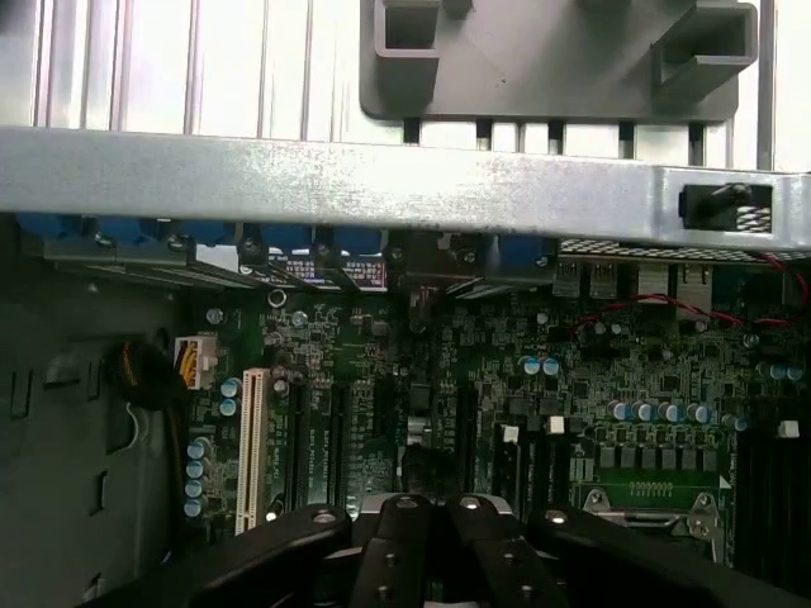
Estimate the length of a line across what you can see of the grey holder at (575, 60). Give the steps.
Real span ≈ 19.4 cm
Edge pixels: (360, 61), (753, 61)
Span in the image = 753 - 360 = 393 px
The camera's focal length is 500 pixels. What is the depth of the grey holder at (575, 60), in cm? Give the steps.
Distance = focal length × real span / span in the image = 500 × 19.4 / 393 = 24.7 cm
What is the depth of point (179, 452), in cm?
23.8
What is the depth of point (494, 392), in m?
0.25
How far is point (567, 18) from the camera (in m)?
0.27
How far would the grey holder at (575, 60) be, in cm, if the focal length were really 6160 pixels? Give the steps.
Distance = focal length × real span / span in the image = 6160 × 19.4 / 393 = 304.1 cm
